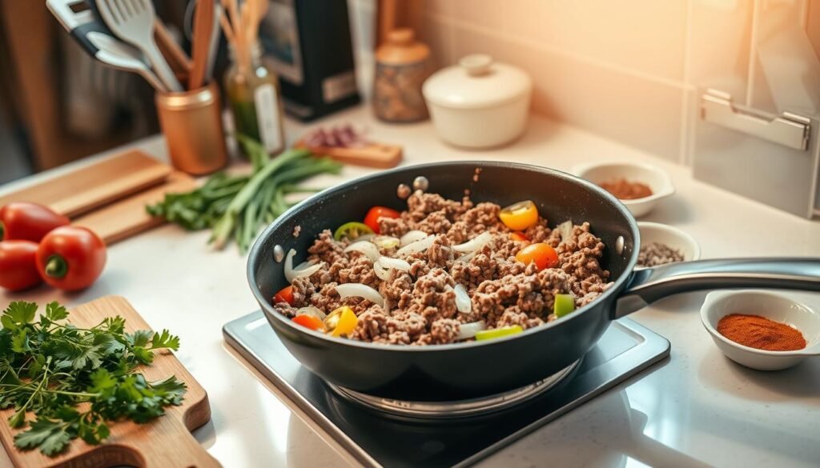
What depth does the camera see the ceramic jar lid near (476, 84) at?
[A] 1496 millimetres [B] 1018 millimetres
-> A
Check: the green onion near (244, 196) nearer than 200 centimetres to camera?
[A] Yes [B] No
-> A
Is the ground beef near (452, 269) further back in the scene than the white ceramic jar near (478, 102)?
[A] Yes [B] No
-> B
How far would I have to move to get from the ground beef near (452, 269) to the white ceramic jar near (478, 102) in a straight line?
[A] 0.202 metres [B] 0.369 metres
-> B
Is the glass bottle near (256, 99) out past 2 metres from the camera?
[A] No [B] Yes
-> A
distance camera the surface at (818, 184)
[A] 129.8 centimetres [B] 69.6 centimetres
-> A
